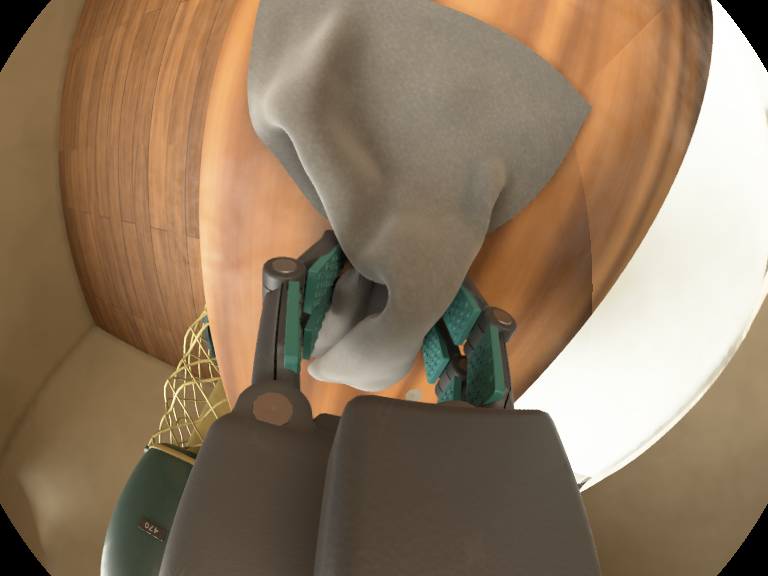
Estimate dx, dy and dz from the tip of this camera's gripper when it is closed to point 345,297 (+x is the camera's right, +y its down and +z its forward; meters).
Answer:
(-0.020, -0.001, 0.001)

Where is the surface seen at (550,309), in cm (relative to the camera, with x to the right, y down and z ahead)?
(11.6, 1.5, 15.9)

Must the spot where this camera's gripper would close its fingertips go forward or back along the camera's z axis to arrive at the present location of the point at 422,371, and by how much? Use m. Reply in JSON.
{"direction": "forward", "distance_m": 0.053}

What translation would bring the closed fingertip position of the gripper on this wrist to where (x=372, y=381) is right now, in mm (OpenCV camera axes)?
(-7, 52, 22)

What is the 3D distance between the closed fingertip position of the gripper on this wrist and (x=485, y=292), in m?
0.064

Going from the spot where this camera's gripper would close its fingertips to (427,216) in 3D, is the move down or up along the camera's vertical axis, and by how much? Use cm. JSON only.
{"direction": "up", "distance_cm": 3.7}

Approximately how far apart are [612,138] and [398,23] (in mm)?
133

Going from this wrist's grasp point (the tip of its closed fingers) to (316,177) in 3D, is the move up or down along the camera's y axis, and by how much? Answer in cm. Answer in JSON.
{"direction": "up", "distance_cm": 4.9}

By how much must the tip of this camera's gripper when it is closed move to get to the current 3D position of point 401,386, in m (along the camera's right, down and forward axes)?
(0.014, 0.071, 0.062)

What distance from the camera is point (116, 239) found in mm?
863

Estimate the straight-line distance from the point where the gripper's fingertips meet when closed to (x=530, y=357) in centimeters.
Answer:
13.4

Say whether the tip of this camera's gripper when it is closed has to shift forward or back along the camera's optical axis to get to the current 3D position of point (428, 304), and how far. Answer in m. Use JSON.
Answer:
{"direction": "back", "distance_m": 0.037}

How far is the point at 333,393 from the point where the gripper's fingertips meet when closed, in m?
0.115

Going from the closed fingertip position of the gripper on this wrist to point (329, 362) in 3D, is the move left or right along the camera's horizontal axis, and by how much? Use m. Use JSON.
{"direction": "left", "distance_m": 0.031}

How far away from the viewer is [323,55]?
75 millimetres

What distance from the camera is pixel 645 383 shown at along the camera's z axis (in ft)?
0.356

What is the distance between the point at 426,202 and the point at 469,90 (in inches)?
2.28

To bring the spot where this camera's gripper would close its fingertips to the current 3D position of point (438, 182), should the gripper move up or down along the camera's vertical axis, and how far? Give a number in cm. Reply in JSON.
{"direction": "up", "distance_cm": 5.5}

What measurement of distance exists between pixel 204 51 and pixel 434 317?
3.715 ft

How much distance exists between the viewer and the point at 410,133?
105 mm
